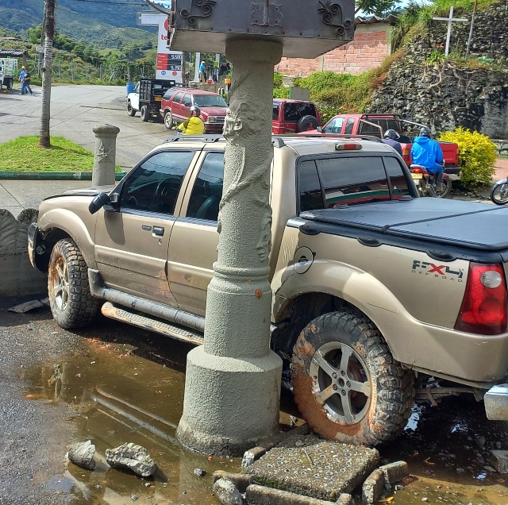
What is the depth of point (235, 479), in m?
4.055
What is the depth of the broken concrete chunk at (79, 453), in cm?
432.4
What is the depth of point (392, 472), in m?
4.223
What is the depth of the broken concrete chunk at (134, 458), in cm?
426.2
